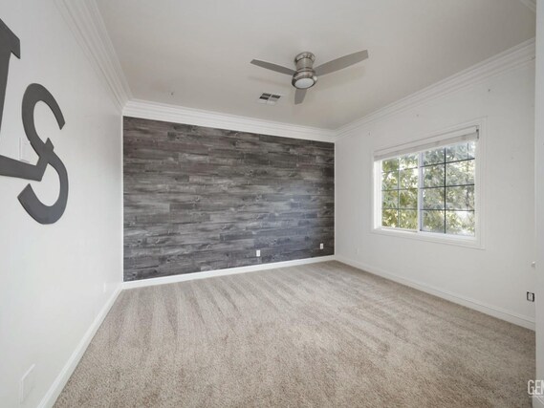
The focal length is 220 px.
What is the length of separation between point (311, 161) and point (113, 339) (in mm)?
4115

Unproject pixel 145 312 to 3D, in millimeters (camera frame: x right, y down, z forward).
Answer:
(-1465, 1254, 2456)

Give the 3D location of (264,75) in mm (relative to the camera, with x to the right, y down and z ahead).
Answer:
(-105, -1537, 2620)

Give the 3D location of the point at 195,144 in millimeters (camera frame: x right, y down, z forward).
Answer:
(-1297, -995, 3615)

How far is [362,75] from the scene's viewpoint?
2.74 metres

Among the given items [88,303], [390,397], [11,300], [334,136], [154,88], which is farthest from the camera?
[334,136]

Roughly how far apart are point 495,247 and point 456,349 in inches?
50.4

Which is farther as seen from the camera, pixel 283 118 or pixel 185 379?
pixel 283 118

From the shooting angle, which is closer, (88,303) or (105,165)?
(88,303)

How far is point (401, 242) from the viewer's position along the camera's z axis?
3525 mm

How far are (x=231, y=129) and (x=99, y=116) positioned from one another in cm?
204

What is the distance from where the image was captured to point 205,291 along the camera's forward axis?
10.1 ft

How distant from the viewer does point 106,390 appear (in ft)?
4.72

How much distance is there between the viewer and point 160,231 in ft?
11.1

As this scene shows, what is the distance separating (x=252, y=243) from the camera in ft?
13.3

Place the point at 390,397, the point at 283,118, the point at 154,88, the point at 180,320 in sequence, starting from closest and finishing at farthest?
the point at 390,397
the point at 180,320
the point at 154,88
the point at 283,118

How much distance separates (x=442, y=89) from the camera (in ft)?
9.65

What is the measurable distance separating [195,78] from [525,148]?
3613 millimetres

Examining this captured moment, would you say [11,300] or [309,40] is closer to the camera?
[11,300]

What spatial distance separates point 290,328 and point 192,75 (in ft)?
10.0

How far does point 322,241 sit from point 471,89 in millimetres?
3197

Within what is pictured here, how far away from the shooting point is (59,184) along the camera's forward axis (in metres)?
1.42

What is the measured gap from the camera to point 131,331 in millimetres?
2100
